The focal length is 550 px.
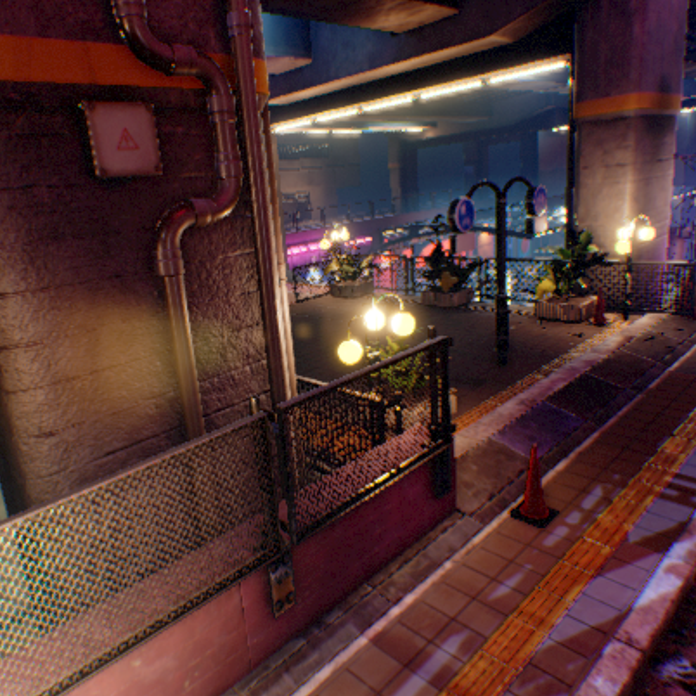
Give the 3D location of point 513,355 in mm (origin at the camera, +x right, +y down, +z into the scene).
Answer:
(3196, 126, 11485)

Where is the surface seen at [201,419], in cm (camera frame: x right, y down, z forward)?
(-143, 68, 520)

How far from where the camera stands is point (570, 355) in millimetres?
11251

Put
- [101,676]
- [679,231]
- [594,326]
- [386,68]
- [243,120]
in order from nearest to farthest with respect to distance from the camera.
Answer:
[101,676] < [243,120] < [594,326] < [386,68] < [679,231]

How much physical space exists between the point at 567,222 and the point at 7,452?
1486cm

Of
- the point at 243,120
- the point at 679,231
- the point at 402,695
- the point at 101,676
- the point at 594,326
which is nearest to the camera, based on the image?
the point at 101,676

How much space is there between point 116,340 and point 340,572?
2962 mm

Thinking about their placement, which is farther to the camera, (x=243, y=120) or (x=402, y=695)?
(x=243, y=120)

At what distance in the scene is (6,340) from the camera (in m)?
4.17

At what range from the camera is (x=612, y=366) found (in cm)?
1059

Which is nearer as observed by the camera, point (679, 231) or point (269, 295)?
point (269, 295)

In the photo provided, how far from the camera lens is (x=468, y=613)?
204 inches

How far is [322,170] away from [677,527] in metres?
61.7

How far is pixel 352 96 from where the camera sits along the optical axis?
1929 cm

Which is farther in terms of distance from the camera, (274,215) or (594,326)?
(594,326)

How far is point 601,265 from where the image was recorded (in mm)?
13409

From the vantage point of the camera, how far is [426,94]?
1834 centimetres

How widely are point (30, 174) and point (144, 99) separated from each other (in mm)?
1220

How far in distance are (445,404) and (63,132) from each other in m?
4.30

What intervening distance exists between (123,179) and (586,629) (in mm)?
5508

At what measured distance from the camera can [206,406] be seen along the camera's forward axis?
5622 millimetres

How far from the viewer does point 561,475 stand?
7.40 m

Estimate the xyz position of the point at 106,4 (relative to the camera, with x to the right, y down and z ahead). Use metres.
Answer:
(-1.97, -2.80, 4.23)
